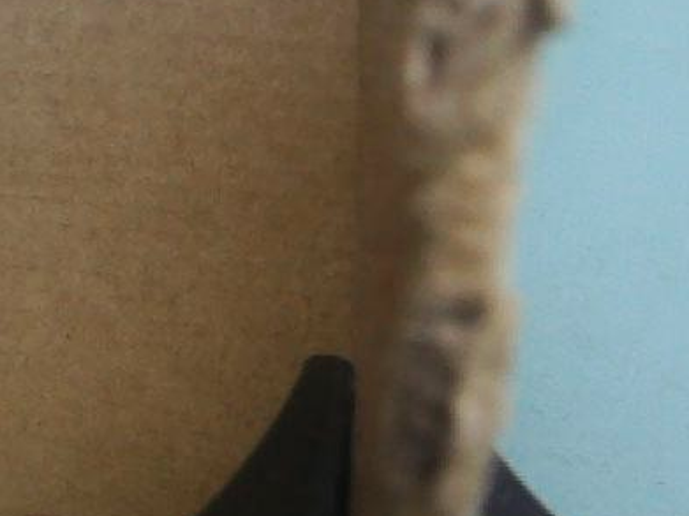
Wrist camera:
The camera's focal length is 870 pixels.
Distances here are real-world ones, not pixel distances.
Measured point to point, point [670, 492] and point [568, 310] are 8cm apart.
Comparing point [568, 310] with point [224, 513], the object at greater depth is point [568, 310].
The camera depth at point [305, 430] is 10cm.
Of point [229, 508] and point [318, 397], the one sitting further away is point [318, 397].
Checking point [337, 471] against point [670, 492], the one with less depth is point [337, 471].
